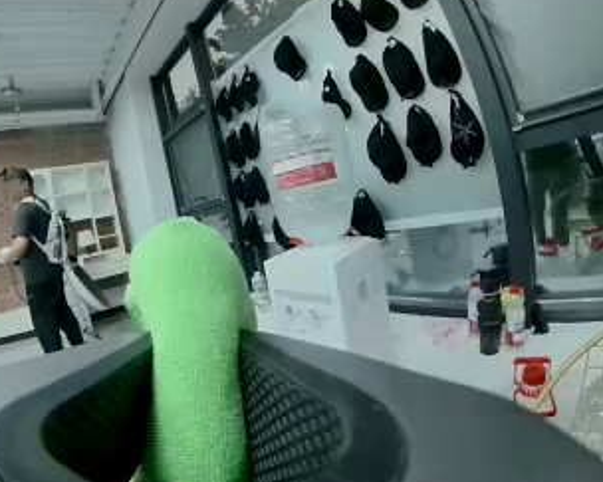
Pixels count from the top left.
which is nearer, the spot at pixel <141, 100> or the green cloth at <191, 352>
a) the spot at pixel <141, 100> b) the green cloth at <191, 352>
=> b
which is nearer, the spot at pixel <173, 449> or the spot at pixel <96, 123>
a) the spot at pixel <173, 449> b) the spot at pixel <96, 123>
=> a
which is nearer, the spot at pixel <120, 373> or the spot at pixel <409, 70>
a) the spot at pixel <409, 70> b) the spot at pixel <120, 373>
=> b
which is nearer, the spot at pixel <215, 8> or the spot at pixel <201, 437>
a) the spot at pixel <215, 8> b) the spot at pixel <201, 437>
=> b
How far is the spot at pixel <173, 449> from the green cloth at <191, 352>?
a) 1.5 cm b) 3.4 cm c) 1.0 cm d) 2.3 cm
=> b
